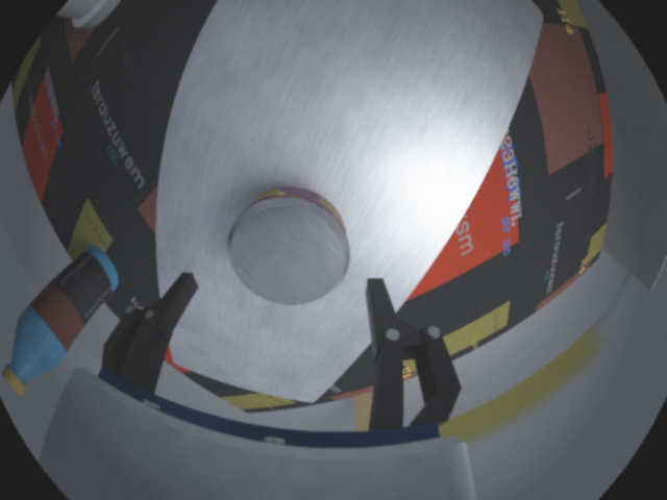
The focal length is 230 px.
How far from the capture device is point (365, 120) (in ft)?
0.440

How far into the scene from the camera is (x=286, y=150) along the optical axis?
14.2 cm

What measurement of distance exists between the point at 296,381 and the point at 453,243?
0.914 feet

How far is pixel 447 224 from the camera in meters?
0.175

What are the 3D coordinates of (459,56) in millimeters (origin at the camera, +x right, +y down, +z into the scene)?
(93, -143, 105)

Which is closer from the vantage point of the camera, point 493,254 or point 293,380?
point 493,254

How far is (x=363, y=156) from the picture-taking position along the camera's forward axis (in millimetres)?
147

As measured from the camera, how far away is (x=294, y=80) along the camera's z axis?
11.8cm

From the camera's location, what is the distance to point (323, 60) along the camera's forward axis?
0.367ft

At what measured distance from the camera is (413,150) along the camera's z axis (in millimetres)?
145

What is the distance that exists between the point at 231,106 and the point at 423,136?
137 mm

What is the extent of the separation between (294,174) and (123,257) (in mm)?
219

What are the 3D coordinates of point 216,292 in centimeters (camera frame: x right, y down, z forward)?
(-11.6, 4.2, 20.1)

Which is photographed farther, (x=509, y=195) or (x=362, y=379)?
(x=362, y=379)

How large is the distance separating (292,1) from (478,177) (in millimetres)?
197

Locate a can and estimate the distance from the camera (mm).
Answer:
(289, 247), 140 mm

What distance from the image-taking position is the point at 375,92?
0.124 meters

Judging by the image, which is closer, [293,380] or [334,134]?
[334,134]
